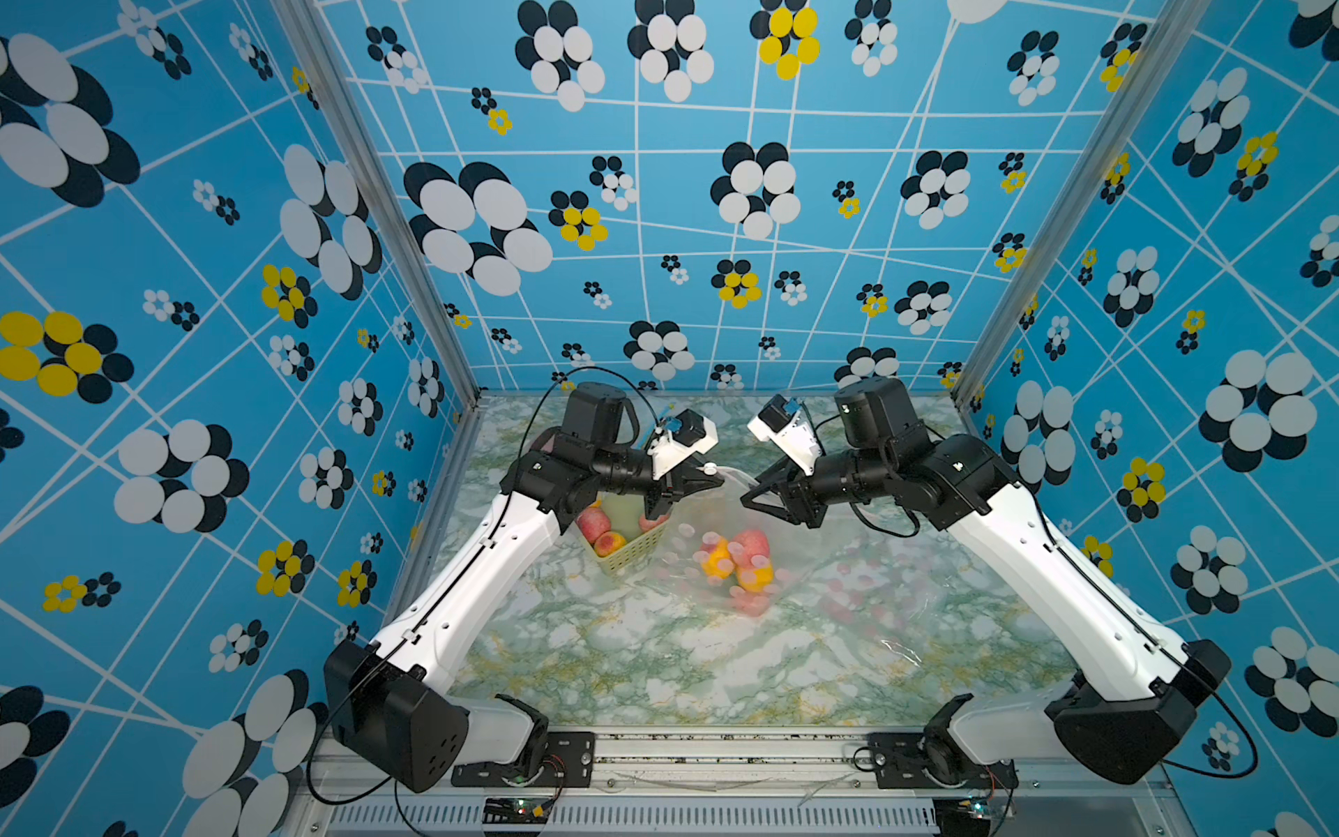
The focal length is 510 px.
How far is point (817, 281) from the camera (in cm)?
105.1
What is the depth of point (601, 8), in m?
0.714
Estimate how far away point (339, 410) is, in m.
0.817
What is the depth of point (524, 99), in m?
0.801
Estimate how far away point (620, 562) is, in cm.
92.4
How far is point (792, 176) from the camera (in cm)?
88.6
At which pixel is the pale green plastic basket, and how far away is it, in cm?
(625, 513), 100.2 cm
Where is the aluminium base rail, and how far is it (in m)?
(647, 784), 0.739 m
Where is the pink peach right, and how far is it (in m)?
(752, 542), 0.779 m
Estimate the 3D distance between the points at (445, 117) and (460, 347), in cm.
48.0
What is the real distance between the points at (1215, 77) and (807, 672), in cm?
99.7
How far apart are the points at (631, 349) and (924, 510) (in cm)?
83.1
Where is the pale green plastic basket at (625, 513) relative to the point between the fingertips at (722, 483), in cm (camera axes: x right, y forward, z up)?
-16.4, 32.4, -8.6
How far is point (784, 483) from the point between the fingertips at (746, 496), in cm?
9.1
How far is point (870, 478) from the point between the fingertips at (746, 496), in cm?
16.9
